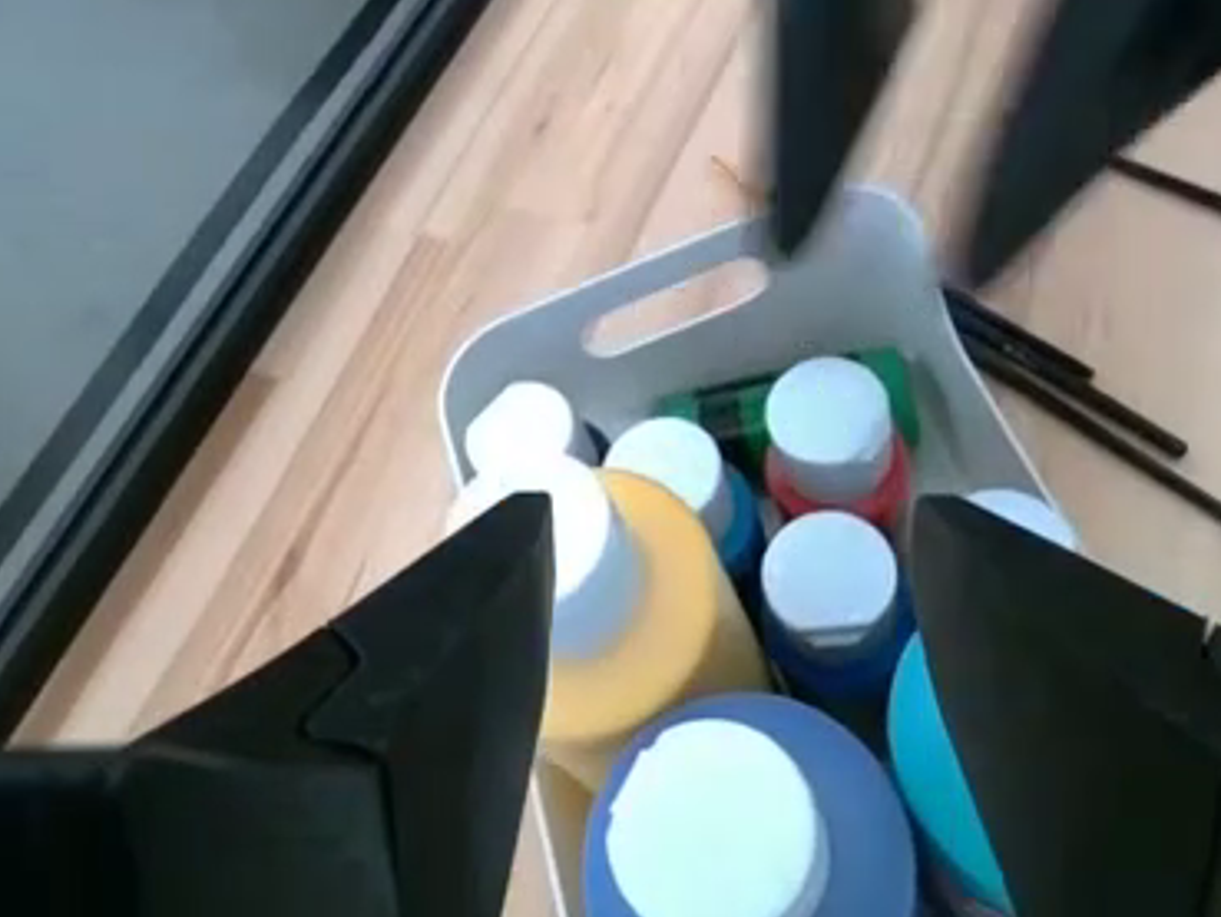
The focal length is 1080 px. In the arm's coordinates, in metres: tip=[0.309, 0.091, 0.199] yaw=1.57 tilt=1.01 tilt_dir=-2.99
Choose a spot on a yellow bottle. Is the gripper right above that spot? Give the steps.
Yellow bottle: at (650, 624)
Going straight down, the gripper lands at: (811, 745)
Error right in the picture ≈ -0.024 m
Error up in the picture ≈ 0.021 m
Picture right, in the arm's axes = (cos(yaw), sin(yaw)) = (cos(1.57), sin(1.57)) = (0.001, 1.000)
Picture up, in the arm's axes = (-sin(yaw), cos(yaw)) = (-1.000, 0.001)
Move = error right * picture right + error up * picture up = -0.024 * (0.001, 1.000) + 0.021 * (-1.000, 0.001) = (-0.021, -0.024) m
Target = tip + move = (0.309, 0.091) + (-0.021, -0.024) = (0.288, 0.067) m
Length of the move = sqrt((-0.021)^2 + (-0.024)^2) = 0.032 m
Lined up (within 0.02 m)? 0.032 >= 0.02, so no
